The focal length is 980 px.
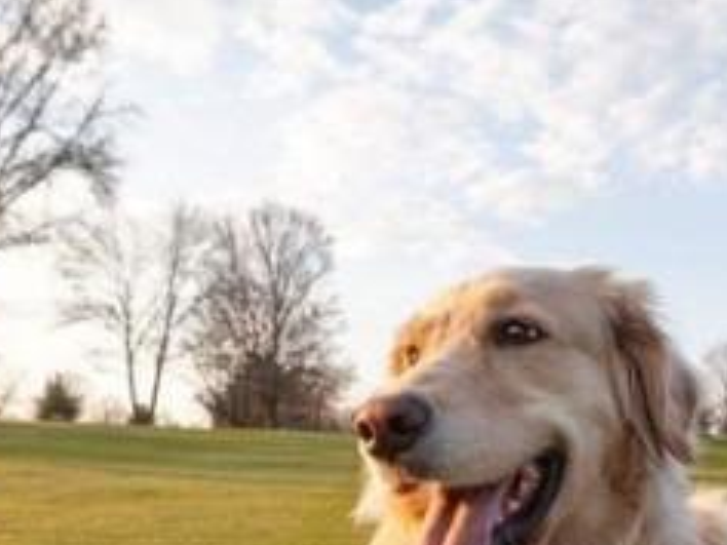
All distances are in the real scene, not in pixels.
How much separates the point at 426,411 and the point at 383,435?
0.13 m

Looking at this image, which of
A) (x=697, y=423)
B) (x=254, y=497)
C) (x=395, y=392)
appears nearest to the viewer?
(x=395, y=392)

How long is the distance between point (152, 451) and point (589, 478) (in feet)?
69.6

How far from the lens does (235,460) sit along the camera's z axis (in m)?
21.4

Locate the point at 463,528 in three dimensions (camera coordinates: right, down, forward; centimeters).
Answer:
(27, 68, 256)

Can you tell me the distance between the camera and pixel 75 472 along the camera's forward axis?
1512 cm

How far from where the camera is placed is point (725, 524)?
390 cm

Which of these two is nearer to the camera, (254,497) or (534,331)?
(534,331)

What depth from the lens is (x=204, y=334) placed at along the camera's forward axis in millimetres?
57019

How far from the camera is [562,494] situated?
2.66 m

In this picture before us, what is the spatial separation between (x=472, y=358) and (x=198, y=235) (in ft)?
193

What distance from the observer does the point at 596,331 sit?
298 cm

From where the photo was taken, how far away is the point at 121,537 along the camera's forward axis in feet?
25.9

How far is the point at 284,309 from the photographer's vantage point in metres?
59.9

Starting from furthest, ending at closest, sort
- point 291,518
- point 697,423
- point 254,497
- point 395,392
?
point 254,497
point 291,518
point 697,423
point 395,392

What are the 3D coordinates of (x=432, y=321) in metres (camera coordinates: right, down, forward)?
(0.22, 0.16, 3.08)

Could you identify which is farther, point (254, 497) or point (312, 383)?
point (312, 383)

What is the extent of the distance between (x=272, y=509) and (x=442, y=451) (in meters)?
8.80

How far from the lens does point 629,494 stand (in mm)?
2767

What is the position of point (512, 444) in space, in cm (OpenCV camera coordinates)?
(40, 46, 254)

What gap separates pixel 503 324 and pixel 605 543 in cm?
70

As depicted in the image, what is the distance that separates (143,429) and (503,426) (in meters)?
27.8
